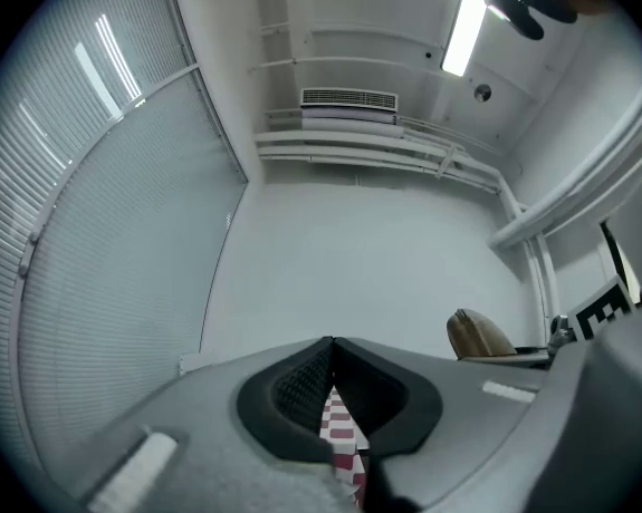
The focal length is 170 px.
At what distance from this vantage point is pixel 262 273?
1437 mm

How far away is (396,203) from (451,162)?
34.62 inches

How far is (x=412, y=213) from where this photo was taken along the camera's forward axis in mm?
1637

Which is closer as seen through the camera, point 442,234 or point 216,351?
point 216,351

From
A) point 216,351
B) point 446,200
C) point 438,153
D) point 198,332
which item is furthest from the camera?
point 446,200

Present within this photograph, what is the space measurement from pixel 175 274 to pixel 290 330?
2.899 ft

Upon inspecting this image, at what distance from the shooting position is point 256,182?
163.1 cm

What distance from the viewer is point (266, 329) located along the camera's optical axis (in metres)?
1.26

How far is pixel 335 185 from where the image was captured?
1.80 metres

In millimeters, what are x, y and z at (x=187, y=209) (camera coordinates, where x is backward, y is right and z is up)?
(-865, -814, 286)

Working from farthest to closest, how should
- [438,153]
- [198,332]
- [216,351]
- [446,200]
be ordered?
[446,200]
[438,153]
[216,351]
[198,332]

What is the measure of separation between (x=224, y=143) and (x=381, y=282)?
1692 millimetres

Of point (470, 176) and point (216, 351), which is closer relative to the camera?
point (216, 351)

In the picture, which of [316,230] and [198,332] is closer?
[198,332]

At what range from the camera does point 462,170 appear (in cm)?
146.2

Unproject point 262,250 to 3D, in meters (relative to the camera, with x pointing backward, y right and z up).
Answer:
(-1.525, -0.536, 0.057)

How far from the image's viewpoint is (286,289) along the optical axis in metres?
1.38

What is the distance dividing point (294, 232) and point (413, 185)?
1.54 metres

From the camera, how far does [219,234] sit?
120.5cm

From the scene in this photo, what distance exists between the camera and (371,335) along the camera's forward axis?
1.22m

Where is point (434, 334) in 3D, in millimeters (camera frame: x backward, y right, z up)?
(-1179, 960, -666)

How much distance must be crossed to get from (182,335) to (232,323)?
0.46 metres

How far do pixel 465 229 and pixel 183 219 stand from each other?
2572mm
